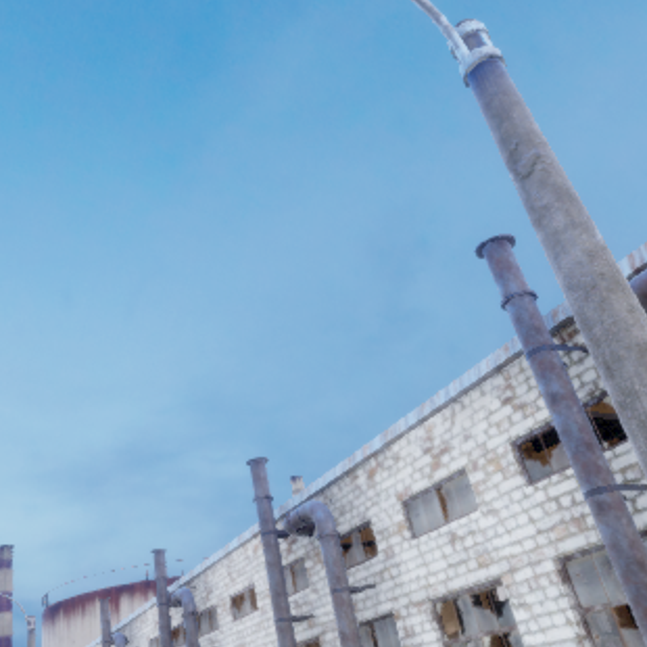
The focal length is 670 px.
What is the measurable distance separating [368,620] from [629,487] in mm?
10550

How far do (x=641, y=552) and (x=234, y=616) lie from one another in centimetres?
2089

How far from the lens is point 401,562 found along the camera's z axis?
19.1 m

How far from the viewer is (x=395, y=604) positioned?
19.2 m

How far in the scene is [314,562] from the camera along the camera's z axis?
75.7ft

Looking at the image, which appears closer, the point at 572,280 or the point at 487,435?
the point at 572,280

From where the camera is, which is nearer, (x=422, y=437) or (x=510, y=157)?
(x=510, y=157)

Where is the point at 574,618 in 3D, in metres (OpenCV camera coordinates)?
(4.82, 5.81, 14.35)

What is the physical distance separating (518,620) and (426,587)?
3074mm

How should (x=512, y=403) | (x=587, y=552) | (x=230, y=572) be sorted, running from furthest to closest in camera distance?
1. (x=230, y=572)
2. (x=512, y=403)
3. (x=587, y=552)

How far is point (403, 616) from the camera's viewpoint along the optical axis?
18876mm

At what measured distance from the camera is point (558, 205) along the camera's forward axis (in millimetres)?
3960

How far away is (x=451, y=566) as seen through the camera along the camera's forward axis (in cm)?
1739

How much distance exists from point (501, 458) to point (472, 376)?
196 cm

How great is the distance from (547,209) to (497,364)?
12433 mm

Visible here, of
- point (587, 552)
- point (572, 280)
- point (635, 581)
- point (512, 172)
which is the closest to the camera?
point (572, 280)

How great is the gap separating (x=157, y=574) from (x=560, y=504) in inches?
998

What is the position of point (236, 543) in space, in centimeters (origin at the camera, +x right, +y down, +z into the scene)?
(-382, 915, 2804)

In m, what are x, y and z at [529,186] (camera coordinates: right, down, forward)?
(1.17, -0.81, 4.10)

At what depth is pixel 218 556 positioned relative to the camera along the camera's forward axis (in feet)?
97.6

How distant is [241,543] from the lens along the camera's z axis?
90.8 feet

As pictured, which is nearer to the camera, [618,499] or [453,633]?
[618,499]

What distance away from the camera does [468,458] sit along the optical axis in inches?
673
